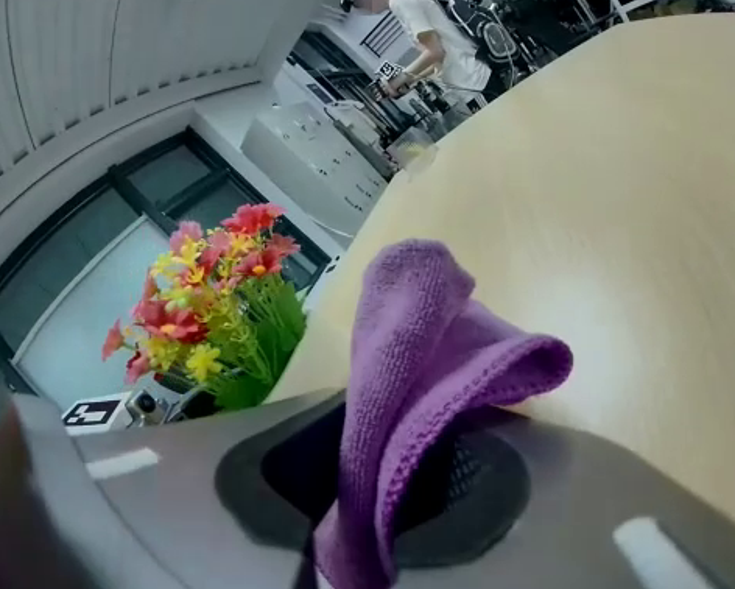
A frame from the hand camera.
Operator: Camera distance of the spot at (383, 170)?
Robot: 289.1 cm
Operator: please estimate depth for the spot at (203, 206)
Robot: 207.5 cm
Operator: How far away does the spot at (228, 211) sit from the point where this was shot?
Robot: 224.4 cm
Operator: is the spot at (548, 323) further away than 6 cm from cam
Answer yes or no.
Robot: yes
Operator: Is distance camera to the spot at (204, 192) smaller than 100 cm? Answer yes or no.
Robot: no
